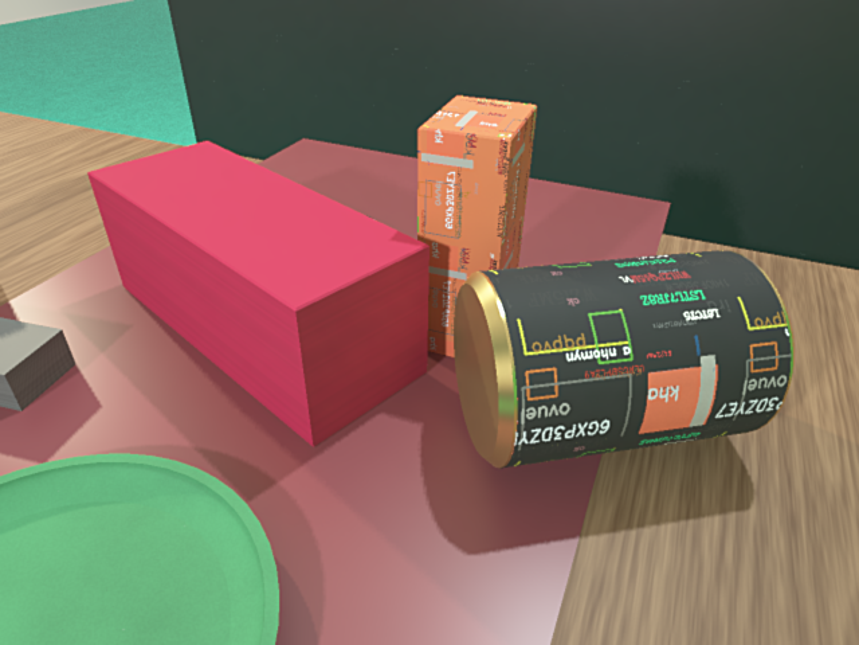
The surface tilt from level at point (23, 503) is 27 deg.
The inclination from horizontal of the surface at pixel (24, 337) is 0 deg.
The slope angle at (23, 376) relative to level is 90 deg.
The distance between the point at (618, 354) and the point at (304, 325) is 0.11 meters.
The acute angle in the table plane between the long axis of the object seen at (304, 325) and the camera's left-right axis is 44 deg.
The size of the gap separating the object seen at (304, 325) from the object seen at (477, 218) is 0.01 meters.
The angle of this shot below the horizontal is 35 deg.
